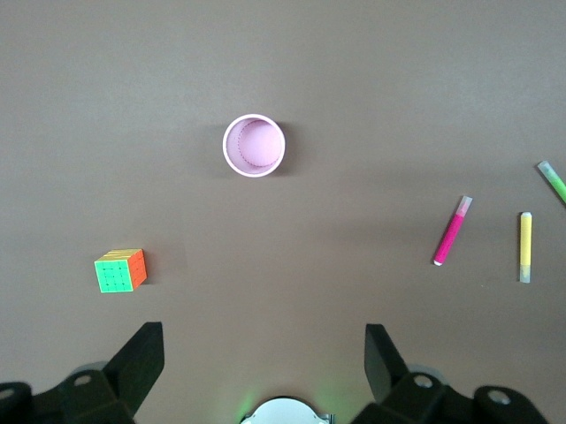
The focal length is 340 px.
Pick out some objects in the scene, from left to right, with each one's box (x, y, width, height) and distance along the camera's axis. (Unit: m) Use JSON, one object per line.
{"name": "rubik's cube", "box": [95, 249, 52, 43], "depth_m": 0.587}
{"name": "pink cup", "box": [223, 114, 62, 64], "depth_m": 0.583}
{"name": "pink marker", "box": [433, 196, 39, 70], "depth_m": 0.606}
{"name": "yellow marker", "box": [519, 212, 13, 71], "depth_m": 0.589}

